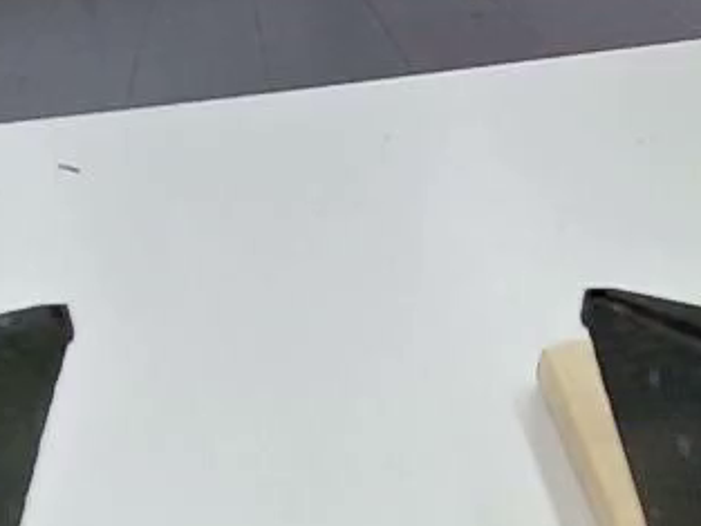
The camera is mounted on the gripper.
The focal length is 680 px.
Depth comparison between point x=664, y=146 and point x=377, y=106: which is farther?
point x=377, y=106

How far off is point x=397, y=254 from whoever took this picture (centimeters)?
32.6 centimeters

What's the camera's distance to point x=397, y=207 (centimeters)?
35.8 centimeters

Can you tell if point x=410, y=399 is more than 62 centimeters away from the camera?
no

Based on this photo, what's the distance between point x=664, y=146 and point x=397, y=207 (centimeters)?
15.4 centimeters

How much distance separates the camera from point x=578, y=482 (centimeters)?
22.0 centimeters

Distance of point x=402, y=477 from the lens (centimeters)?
22.3 centimeters

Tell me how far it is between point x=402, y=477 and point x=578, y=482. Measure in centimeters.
5.5 centimeters

